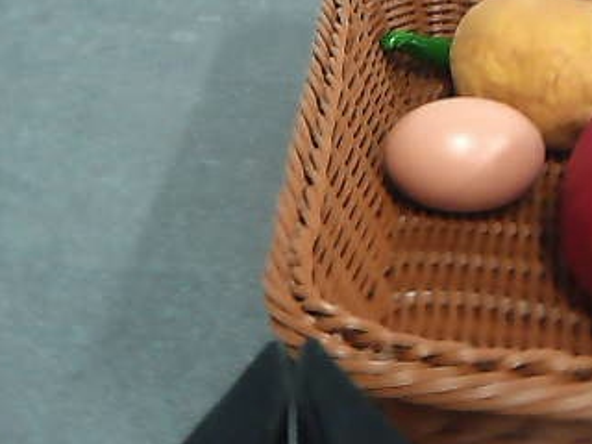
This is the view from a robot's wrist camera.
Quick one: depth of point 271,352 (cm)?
12.1 cm.
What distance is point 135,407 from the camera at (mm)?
It's about 264 mm away.
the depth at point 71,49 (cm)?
Point 71,49 sits about 45.9 cm away.
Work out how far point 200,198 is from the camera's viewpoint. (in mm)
Close to 349 mm.
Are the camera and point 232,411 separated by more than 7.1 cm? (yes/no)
Yes.
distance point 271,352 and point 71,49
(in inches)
I get 14.8 in.
